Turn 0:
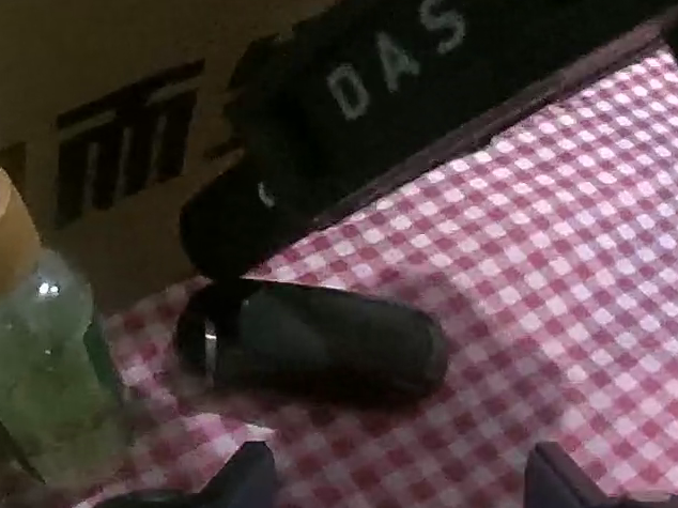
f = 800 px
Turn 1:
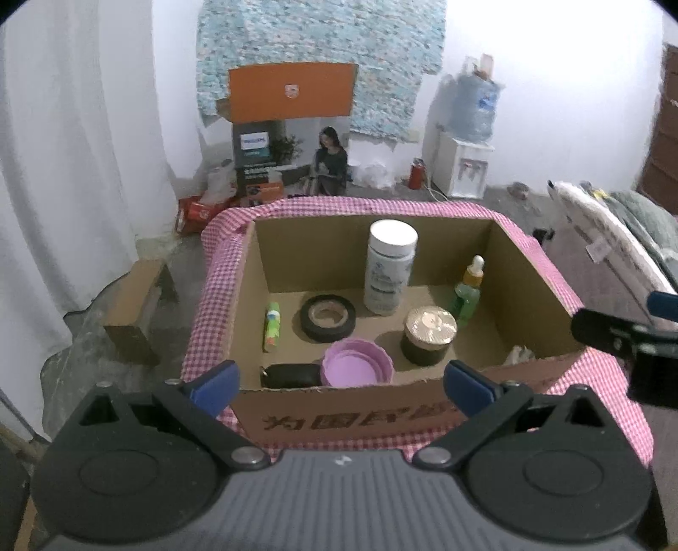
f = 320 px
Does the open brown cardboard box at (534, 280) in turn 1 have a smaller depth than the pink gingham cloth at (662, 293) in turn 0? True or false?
false

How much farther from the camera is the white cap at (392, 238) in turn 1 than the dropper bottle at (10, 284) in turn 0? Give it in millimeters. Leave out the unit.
223

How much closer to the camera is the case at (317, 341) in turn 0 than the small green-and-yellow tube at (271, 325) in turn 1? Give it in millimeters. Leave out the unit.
193

